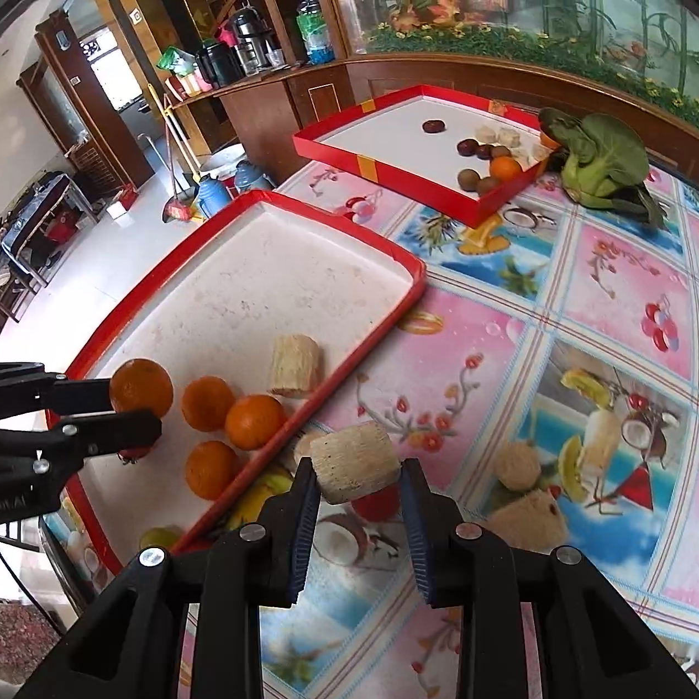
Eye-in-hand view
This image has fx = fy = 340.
### how wide would u say the pale sugarcane chunk seen at (x=355, y=462) is
Roughly is fine.
3 cm

### Say the depth of the pale sugarcane chunk seen at (x=355, y=462). Roughly is fine.
The depth is 11 cm.

